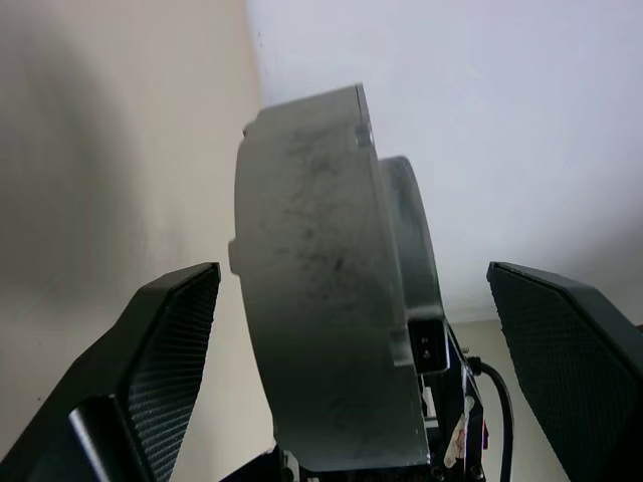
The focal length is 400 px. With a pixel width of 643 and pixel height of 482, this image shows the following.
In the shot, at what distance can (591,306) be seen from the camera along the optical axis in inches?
2.70

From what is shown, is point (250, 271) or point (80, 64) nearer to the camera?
point (250, 271)

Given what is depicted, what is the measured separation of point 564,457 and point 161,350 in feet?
0.258

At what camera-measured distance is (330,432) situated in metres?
0.082

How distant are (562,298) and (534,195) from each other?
0.864 m

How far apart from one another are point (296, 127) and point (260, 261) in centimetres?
3.1

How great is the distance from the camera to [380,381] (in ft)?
0.246

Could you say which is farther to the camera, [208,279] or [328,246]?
[208,279]

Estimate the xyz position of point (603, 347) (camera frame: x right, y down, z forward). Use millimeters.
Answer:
(46, 17, 63)

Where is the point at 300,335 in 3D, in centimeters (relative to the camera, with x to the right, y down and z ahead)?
(-0.4, 1.7, 7.4)

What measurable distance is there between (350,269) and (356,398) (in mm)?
26

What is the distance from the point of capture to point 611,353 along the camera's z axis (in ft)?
0.203

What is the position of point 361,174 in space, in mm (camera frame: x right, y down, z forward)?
(8, -13, 76)

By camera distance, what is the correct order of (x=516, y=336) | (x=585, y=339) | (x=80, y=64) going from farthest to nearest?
(x=80, y=64), (x=516, y=336), (x=585, y=339)

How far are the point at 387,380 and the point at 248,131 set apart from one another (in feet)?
0.205

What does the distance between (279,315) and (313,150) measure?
33 mm

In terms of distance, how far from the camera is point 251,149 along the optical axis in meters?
0.084

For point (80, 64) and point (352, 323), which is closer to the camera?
point (352, 323)

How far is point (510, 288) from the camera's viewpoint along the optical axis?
9.3 centimetres

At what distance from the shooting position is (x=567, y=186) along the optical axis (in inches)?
32.06

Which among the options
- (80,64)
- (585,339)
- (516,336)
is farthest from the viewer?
(80,64)

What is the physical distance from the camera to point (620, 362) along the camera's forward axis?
0.198 ft

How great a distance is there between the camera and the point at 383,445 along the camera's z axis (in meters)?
0.083
